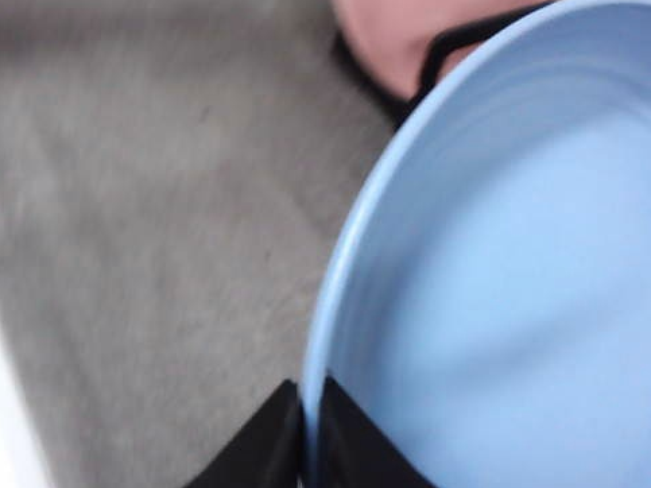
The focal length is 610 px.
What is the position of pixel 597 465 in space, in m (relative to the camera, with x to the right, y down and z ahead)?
(0.080, 0.065, 0.181)

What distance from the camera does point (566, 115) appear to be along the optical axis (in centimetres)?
16.3

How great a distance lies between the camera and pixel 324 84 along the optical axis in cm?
43.1

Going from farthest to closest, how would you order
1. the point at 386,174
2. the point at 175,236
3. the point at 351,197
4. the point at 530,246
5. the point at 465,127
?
the point at 351,197, the point at 175,236, the point at 530,246, the point at 465,127, the point at 386,174

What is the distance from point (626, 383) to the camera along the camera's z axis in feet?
0.603

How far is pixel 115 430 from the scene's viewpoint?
28.4cm

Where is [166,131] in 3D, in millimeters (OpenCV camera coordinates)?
(-100, -71, 382)

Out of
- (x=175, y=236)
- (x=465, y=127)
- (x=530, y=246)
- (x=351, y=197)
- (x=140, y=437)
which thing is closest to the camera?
(x=465, y=127)

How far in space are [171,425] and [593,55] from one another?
0.776 feet

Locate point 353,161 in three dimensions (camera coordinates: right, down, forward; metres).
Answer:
(0.018, -0.054, 0.399)

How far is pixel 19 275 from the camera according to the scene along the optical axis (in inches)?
12.39

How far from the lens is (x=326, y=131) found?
1.339 feet

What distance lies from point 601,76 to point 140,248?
250 mm

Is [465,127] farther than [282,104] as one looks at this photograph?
No

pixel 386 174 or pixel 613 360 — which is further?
pixel 613 360

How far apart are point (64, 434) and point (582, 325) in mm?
229

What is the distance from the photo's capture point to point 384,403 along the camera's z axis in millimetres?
150

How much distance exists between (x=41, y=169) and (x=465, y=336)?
11.31 inches

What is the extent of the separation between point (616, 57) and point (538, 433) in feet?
0.336

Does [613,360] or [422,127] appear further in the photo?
[613,360]

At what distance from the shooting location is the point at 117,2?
17.06 inches

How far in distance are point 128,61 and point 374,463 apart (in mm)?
381

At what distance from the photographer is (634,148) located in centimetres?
17.7
